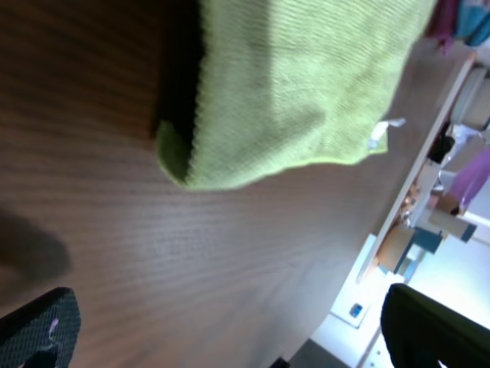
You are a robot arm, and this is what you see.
Prompt: How much should the hand move in the plane perpendicular to the gripper's axis to point right at the green cloth located at <304, 60>?
Response: Right by 3.7 cm and up by 5.7 cm.

Prompt: If I'm looking through this camera, how far away is the green cloth located at <304, 60>?
Response: 14.8 cm.

